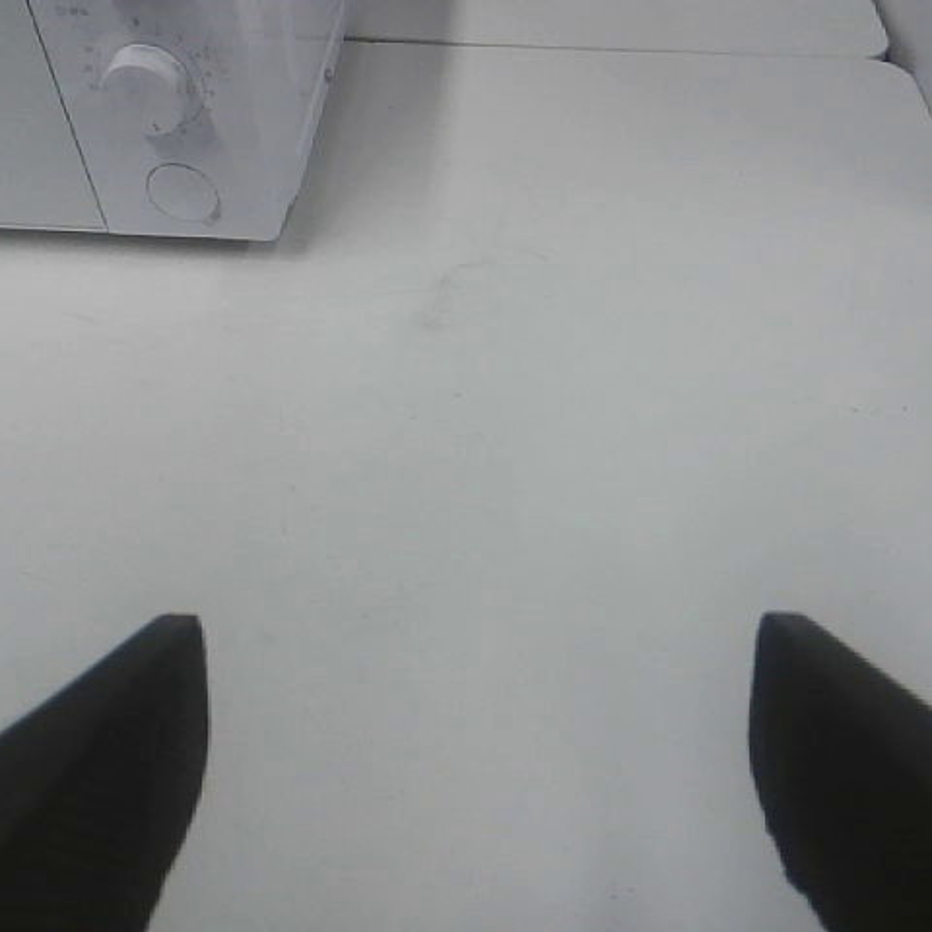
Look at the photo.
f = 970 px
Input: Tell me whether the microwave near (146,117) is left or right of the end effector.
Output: I'm going with left.
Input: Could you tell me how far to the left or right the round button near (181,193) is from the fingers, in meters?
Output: Close to 0.145 meters to the left.
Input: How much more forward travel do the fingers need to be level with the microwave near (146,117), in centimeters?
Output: Approximately 37.1 centimeters.
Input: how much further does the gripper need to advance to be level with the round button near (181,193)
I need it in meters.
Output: About 0.411 meters, forward only.
